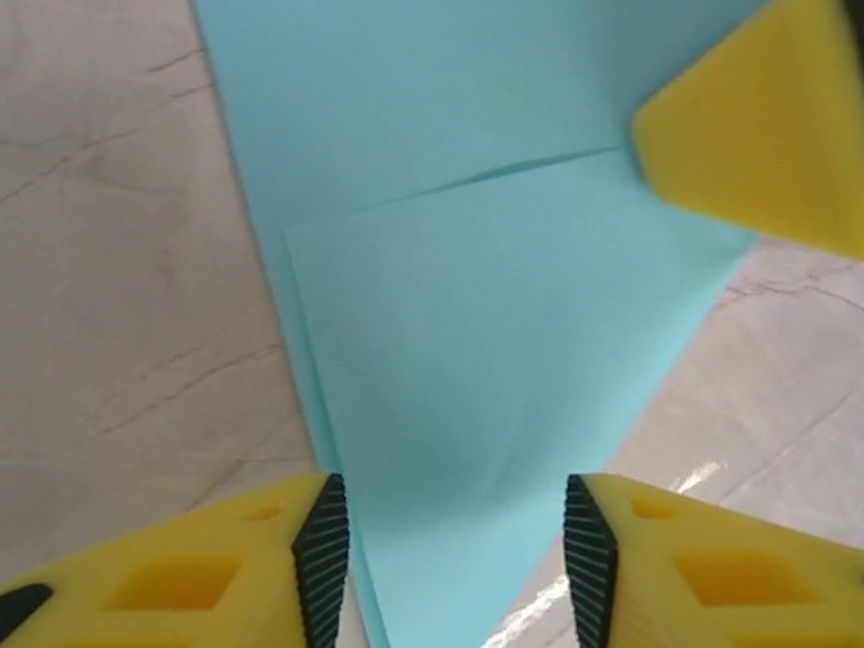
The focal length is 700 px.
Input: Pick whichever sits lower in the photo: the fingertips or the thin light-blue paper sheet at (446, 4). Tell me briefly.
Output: In the photo, the fingertips appear lower than the thin light-blue paper sheet at (446, 4).
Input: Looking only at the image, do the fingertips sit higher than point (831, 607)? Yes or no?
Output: Yes.
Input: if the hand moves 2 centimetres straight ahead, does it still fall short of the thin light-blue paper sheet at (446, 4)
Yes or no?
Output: Yes.
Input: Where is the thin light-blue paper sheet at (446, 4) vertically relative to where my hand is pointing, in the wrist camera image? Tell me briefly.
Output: It's 5.8 centimetres up.
